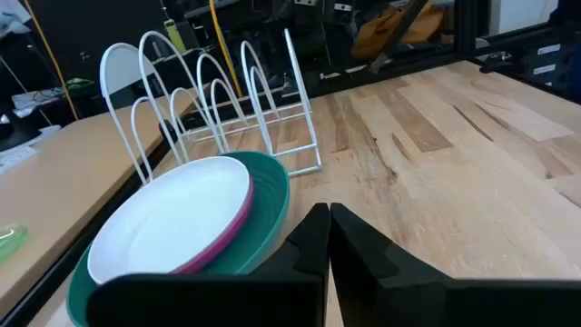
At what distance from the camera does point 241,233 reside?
12.38 inches

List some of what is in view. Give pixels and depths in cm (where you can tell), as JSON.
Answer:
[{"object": "rack", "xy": [218, 100]}, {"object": "magenta-pink plate", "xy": [234, 230], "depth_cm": 29.4}]

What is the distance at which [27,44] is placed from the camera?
2.531 meters

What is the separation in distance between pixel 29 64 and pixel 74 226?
3065mm

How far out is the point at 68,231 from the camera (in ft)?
1.629

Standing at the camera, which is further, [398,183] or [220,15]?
[220,15]

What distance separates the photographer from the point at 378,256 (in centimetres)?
6.5

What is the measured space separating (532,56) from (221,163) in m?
0.846

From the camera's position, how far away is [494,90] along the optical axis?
0.530 metres

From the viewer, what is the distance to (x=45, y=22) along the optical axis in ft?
7.229

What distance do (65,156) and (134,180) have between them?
50.4cm

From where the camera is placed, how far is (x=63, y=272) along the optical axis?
38.7 centimetres

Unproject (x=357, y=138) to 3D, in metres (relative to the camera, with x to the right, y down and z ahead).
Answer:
(0.112, -0.049, 0.515)

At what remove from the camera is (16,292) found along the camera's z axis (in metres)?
0.404

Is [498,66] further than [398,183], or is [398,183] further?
[498,66]

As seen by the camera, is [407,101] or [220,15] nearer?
[407,101]

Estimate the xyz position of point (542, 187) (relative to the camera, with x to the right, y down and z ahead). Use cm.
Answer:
(26.6, 2.3, 31.0)

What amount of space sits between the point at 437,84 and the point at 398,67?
142 millimetres
